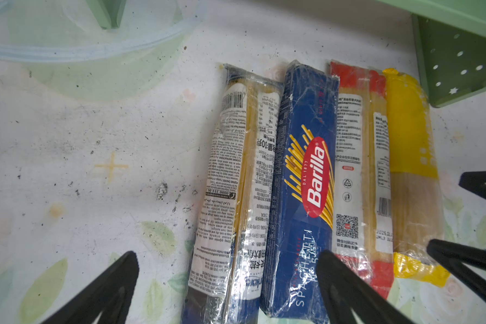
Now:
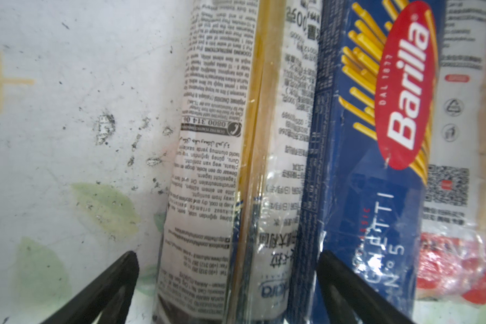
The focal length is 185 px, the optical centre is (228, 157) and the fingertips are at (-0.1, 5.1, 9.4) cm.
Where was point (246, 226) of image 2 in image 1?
[237, 246]
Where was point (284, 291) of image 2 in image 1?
[258, 284]
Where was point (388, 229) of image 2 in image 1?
[310, 249]
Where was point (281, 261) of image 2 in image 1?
[255, 265]
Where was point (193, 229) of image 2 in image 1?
[211, 246]
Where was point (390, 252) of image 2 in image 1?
[312, 261]
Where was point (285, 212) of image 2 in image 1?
[257, 238]
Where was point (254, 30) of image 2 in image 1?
[242, 149]
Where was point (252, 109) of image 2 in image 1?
[241, 186]
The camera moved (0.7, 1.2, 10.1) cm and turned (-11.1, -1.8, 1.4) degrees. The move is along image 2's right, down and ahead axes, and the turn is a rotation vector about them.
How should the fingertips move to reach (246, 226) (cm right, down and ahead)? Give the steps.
In image 1: (237, 246)
Lens distortion: small, but non-square pixels can throw off triangulation
Depth ≈ 9.0 cm
Right of the camera ≈ 0.9 cm
Down from the camera ≈ 3.1 cm
From the fingertips = (right, down, depth) - fingertips = (0.9, 3.1, 9.0) - (-0.1, 5.1, 9.4) = (1.0, -2.0, -0.4) cm
Between the fingers? no
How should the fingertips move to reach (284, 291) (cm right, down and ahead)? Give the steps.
In image 1: (258, 284)
Lens distortion: small, but non-square pixels can throw off triangulation
Depth ≈ 9.8 cm
Right of the camera ≈ 3.0 cm
Down from the camera ≈ 6.6 cm
From the fingertips = (right, down, depth) - fingertips = (3.0, 6.6, 9.8) - (-0.1, 5.1, 9.4) = (3.1, 1.5, 0.4) cm
Between the fingers? maybe
